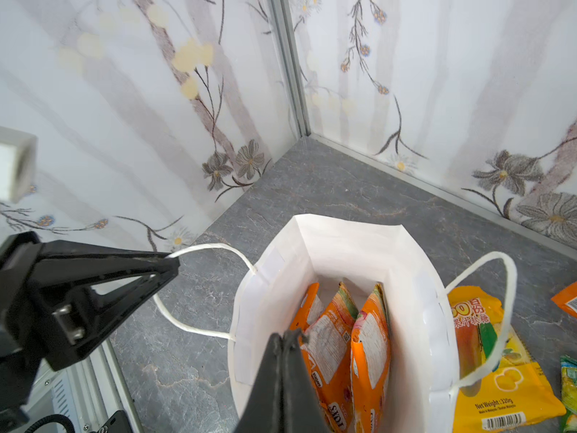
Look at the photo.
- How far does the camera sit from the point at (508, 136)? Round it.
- 17 inches
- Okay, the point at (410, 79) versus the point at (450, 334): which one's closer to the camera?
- the point at (450, 334)
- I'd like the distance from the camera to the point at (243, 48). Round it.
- 21 inches
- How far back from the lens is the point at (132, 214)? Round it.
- 20 inches
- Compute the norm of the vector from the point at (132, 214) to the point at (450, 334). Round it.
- 23 inches
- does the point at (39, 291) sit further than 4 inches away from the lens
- yes
